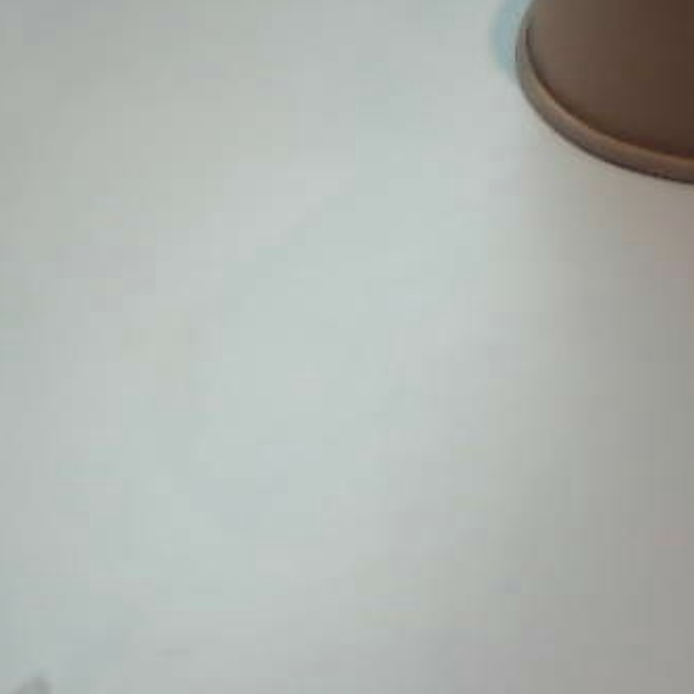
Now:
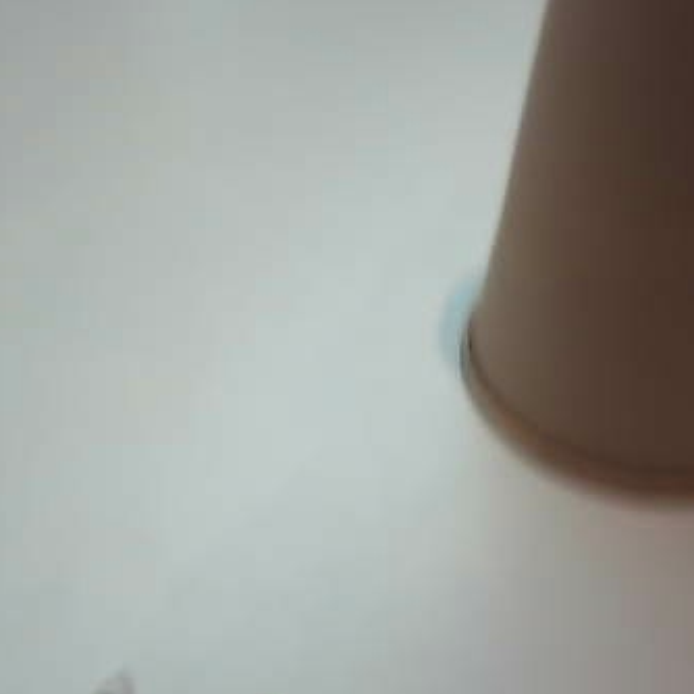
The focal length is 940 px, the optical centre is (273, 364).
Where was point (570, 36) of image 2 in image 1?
out of view
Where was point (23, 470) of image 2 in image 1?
[26, 231]
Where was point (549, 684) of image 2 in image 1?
[628, 402]
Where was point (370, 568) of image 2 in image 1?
[415, 297]
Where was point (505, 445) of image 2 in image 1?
[574, 154]
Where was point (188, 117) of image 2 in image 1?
out of view
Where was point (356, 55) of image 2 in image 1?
out of view
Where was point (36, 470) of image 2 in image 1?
[39, 230]
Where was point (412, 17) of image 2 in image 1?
out of view
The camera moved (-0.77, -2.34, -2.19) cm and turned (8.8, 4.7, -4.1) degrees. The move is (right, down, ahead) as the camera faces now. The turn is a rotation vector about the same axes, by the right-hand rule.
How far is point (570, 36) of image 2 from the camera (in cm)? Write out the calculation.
Match in image 1: out of view, so can't triangulate
Depth by eye ~ 14.6 cm
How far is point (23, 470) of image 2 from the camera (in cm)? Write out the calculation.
Match in image 1: (26, 231)
Lens distortion: small
Corrected for the turn = (26, 231) rotated by (-8.8, -4.7, 4.1) degrees = (-50, 354)
Shift in y = 354 - 470 = -116 px
Pixels from centre = 354 - 364 = -10 px
Depth = (focal length * move down - pixels from centre * move ahead) / shift = (940 * (-2.34) - (-10) * (-2.19)) / (-116) = (-2199.6 - 21.9) / (-116) = -2221.5 / (-116) = 19.2 cm
